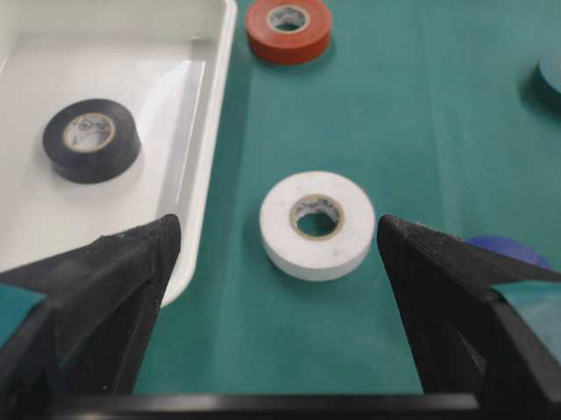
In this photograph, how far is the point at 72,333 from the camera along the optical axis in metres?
0.096

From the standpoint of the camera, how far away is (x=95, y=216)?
0.397 metres

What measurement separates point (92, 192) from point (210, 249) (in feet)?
0.333

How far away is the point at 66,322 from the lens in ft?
0.306

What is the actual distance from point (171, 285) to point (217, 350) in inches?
2.11

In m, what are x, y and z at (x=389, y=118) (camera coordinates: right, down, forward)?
(0.093, -0.070, 0.443)

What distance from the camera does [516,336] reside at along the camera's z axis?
0.293 ft

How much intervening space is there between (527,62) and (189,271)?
34.3cm

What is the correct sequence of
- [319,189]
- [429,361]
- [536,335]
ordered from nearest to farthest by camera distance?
[536,335] → [429,361] → [319,189]

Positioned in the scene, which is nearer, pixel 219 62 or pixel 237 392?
pixel 237 392

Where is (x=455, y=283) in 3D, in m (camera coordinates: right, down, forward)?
(0.036, 0.015, 0.110)

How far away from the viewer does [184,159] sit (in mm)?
423

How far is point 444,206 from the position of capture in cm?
39.7

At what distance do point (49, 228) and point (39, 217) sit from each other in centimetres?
1.3

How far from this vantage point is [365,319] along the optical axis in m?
0.353

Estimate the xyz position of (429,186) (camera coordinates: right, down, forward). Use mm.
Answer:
(114, -14, 406)

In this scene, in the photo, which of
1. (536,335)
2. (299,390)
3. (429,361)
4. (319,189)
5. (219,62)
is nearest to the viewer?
(536,335)

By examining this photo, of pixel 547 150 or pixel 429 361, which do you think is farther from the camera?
pixel 547 150

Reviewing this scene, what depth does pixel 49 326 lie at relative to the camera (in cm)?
9.0

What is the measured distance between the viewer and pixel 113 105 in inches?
16.72

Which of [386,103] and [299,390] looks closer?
[299,390]

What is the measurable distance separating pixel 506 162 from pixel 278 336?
217 mm
